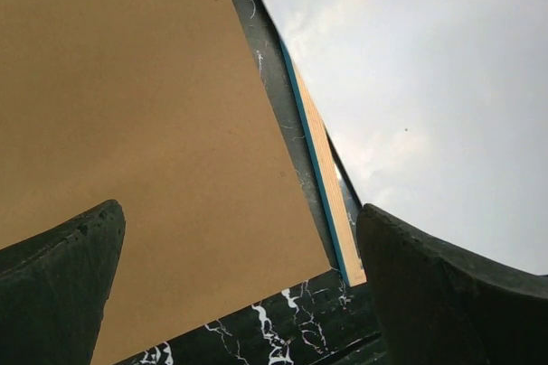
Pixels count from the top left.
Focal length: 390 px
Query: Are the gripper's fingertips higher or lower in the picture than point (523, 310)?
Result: higher
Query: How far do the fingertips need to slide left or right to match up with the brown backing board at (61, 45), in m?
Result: 0.163 meters to the left
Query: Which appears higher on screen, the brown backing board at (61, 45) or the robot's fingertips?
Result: the brown backing board at (61, 45)
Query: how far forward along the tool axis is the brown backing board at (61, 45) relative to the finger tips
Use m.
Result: 0.221 meters
